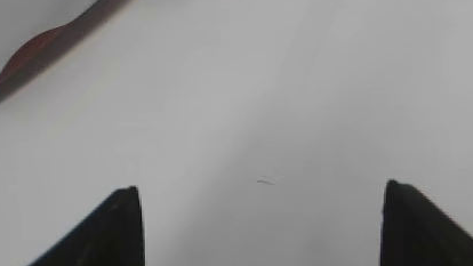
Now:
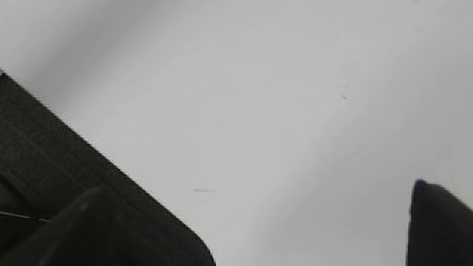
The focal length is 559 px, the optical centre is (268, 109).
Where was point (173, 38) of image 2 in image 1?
out of view
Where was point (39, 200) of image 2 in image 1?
out of view
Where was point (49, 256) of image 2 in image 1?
on the gripper
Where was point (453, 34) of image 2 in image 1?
[331, 230]
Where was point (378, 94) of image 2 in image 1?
out of view
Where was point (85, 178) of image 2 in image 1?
out of view
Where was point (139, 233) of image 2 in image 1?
out of view
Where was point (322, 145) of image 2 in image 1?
out of view
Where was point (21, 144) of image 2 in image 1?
out of view
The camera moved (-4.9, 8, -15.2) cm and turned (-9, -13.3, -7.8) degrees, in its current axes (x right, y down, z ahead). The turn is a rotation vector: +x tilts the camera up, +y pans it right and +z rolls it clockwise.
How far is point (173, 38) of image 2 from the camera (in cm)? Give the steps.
Match in image 1: out of view, so can't triangulate
Depth ~ 41.6 cm
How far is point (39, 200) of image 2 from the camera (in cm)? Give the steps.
Match in image 1: out of view, so can't triangulate
Depth ~ 112.7 cm
